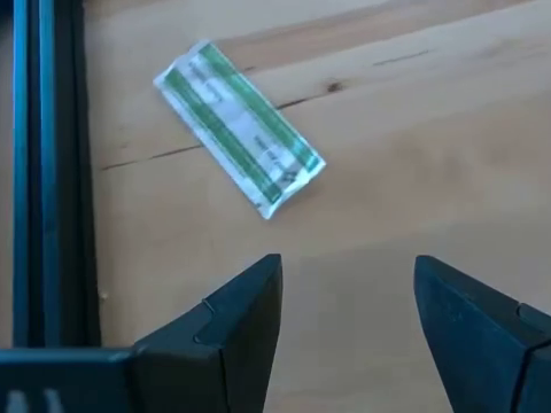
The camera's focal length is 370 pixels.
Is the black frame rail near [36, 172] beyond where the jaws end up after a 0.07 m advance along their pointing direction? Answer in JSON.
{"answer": false}
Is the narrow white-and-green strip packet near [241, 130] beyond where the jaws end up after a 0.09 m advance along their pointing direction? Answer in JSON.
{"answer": false}
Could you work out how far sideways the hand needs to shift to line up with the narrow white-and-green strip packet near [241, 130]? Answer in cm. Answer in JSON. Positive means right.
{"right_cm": -4.6}
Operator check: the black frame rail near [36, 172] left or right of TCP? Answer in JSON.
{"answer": "left"}
